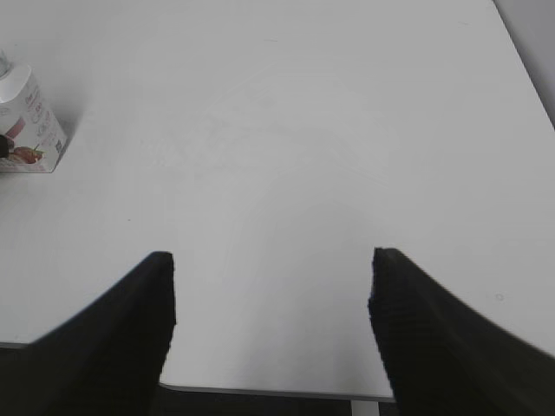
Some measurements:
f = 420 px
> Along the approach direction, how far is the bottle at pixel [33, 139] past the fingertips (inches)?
11.2
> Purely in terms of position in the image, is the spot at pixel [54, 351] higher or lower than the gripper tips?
lower
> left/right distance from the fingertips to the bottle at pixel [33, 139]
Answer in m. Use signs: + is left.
0.217
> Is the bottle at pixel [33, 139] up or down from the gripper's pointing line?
down
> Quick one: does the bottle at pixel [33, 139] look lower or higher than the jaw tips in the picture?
higher
